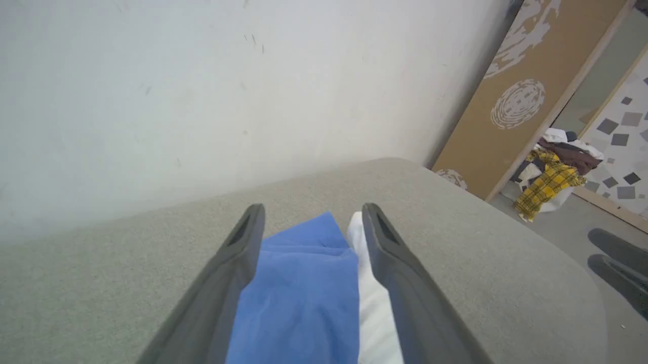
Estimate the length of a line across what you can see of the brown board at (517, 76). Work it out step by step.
Physical size ~ 24.0 cm
Edge pixels: (492, 61), (559, 103)
Size in the image = sqrt((559 - 492)**2 + (103 - 61)**2) = 79 px
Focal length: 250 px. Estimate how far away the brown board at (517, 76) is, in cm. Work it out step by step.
Distance from the camera = focal length * physical size / size in the image = 250 * 24.0 / 79 = 75.9 cm
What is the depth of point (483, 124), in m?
0.892
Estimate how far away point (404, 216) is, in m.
0.374
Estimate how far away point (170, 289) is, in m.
0.220
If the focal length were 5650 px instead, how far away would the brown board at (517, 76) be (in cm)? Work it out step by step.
Distance from the camera = focal length * physical size / size in the image = 5650 * 24.0 / 79 = 1716.5 cm
